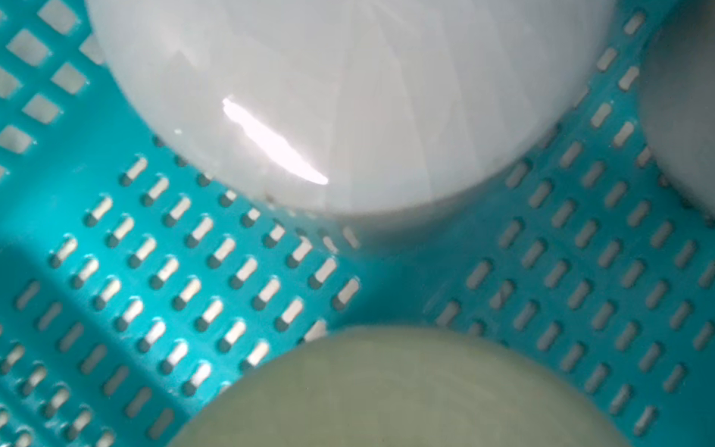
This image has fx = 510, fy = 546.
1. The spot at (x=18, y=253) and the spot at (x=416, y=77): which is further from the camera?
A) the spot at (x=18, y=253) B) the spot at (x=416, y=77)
A
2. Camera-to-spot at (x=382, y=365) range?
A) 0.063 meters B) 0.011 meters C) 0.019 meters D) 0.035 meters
A
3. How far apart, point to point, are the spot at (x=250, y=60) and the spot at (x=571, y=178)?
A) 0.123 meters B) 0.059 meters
A
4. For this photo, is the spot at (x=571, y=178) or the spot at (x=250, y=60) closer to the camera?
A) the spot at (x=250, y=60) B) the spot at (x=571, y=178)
A
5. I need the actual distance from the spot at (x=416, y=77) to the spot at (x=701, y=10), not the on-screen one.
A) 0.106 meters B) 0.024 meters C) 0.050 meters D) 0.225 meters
A
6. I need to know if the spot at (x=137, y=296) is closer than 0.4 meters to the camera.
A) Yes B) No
A
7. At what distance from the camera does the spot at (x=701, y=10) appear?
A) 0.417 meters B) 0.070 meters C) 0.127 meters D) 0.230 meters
C
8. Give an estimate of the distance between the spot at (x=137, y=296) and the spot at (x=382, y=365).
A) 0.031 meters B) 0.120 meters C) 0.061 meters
B
